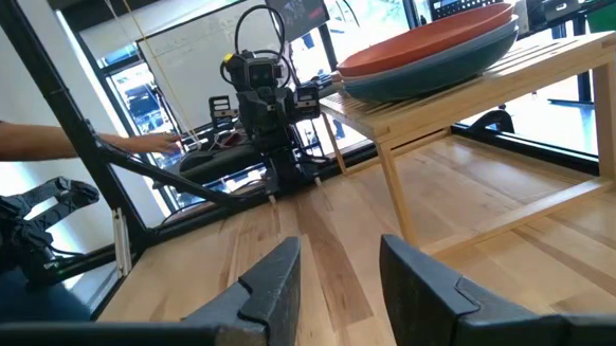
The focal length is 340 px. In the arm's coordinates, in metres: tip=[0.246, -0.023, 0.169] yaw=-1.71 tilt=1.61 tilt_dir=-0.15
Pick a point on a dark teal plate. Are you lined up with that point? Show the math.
Dark teal plate: pixel (413, 85)
Where the gripper would land if lowered vertically: below the image
Offset right in the image ≈ 0.099 m
Offset up in the image ≈ 0.249 m
Image right, in the arm's axes = (cos(yaw), sin(yaw)) = (cos(-1.71), sin(-1.71)) = (-0.139, -0.990)
Image up, in the arm's axes = (-sin(yaw), cos(yaw)) = (0.990, -0.139)
Move = offset right × image right + offset up × image up = 0.099 × (-0.139, -0.990) + 0.249 × (0.990, -0.139) = (0.233, -0.133) m
New position = tip + move = (0.246, -0.023) + (0.233, -0.133) = (0.479, -0.156) m
Distance to move = √(0.233² + (-0.133)²) = 0.268 m
Lined up (within 0.02 m)? 0.268 ≥ 0.02, so no
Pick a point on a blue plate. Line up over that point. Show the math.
Blue plate: pixel (493, 36)
Where the gripper would land if lowered vertically: below the image
Offset right in the image ≈ 0.173 m
Offset up in the image ≈ 0.233 m
Image right, in the arm's axes = (cos(yaw), sin(yaw)) = (cos(-1.71), sin(-1.71)) = (-0.139, -0.990)
Image up, in the arm's axes = (-sin(yaw), cos(yaw)) = (0.990, -0.139)
Move = offset right × image right + offset up × image up = 0.173 × (-0.139, -0.990) + 0.233 × (0.990, -0.139) = (0.207, -0.204) m
New position = tip + move = (0.246, -0.023) + (0.207, -0.204) = (0.453, -0.227) m
Distance to move = √(0.207² + (-0.204)²) = 0.291 m
Lined up before moving (within 0.02 m)? 0.291 ≥ 0.02, so no
